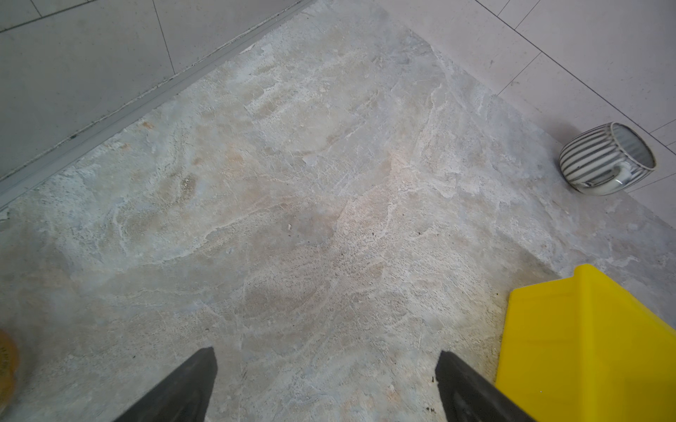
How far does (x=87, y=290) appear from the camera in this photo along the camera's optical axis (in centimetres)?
15.8

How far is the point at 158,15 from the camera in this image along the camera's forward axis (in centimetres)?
23.1

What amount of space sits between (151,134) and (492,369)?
1.236 feet

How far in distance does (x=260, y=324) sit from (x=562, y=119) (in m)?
0.60

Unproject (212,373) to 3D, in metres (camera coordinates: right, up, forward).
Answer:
(-0.045, -0.055, 0.088)

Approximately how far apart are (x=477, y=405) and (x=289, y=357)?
13.9 centimetres

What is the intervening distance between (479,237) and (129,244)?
1.129 ft

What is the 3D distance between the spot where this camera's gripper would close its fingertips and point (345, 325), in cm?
11.1

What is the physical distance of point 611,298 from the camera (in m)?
0.21

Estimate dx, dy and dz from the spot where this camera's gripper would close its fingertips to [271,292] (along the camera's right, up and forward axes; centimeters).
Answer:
(-4.9, -0.8, 9.7)

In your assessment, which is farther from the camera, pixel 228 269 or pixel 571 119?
pixel 571 119

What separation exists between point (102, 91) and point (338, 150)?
228 mm

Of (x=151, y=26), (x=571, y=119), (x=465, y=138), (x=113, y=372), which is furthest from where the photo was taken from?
(x=571, y=119)

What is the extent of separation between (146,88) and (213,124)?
9.1 centimetres

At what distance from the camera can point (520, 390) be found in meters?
0.20

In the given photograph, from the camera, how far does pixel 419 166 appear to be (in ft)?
0.98

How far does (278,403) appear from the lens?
16.6 cm

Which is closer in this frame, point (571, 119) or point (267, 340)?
point (267, 340)

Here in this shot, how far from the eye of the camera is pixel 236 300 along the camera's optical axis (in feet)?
0.60

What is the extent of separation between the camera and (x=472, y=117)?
382mm

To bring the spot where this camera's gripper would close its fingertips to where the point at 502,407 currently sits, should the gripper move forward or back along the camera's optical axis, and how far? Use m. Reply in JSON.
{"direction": "back", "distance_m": 0.027}

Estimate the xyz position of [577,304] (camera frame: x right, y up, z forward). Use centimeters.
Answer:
(21.0, -7.1, 20.2)

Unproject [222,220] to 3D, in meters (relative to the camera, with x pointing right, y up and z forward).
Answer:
(-0.093, -0.004, 0.202)

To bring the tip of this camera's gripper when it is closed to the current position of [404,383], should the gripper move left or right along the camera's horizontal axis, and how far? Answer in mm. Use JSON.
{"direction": "right", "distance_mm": 60}

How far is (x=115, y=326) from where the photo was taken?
0.510ft

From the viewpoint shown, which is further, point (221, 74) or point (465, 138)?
point (465, 138)

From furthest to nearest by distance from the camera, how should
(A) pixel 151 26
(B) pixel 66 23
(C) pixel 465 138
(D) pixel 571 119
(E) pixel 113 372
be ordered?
1. (D) pixel 571 119
2. (C) pixel 465 138
3. (A) pixel 151 26
4. (B) pixel 66 23
5. (E) pixel 113 372
